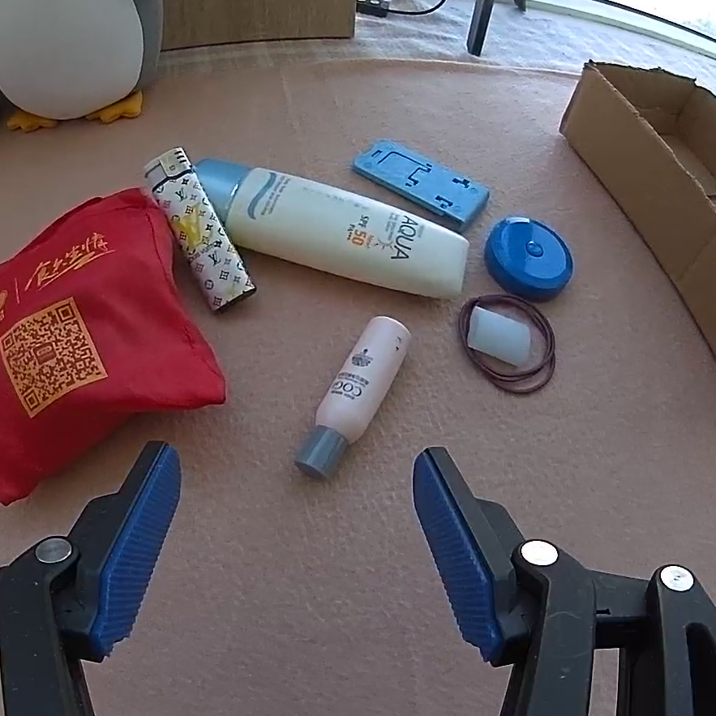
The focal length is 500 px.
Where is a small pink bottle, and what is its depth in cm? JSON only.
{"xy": [359, 389], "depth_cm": 18.8}
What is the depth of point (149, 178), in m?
0.23
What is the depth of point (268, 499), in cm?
18.3
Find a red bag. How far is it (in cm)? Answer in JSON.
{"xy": [83, 336], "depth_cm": 16.9}
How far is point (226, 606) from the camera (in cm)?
15.9
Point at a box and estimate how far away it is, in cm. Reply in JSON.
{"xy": [692, 223], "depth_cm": 21.9}
